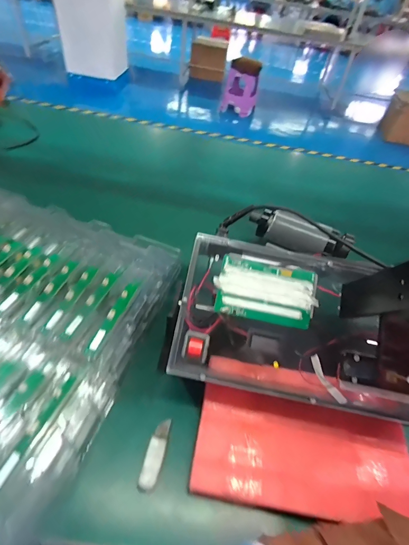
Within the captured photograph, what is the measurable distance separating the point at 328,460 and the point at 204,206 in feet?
2.387

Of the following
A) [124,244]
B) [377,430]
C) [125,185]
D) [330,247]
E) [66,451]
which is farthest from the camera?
[125,185]

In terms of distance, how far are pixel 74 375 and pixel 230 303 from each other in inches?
9.16

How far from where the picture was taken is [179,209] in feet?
3.251

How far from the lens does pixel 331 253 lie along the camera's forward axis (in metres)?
0.674

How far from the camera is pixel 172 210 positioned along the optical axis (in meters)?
1.000

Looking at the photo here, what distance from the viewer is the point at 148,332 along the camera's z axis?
1.828ft

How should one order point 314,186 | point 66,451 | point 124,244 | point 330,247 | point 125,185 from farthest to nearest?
point 314,186
point 125,185
point 330,247
point 124,244
point 66,451

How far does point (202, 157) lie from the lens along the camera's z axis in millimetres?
1100

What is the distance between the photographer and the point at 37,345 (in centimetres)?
42.4

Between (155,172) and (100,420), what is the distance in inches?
33.00

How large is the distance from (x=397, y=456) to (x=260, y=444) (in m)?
0.201

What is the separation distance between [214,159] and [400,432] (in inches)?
38.18

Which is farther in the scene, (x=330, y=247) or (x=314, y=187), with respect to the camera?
(x=314, y=187)

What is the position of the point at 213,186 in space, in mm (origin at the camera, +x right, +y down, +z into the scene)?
(28, -273, 956)

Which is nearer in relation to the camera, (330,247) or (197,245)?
(197,245)

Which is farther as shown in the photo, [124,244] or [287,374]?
[124,244]

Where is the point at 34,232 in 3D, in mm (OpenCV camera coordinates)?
(-331, -78, 585)

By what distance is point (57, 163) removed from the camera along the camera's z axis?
0.932m

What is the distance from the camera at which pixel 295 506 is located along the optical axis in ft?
1.252

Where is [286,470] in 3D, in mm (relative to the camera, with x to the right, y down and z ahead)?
(112, 270, 411)

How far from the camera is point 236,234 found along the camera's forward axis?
0.779 m

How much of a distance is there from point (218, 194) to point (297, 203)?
37.3 centimetres
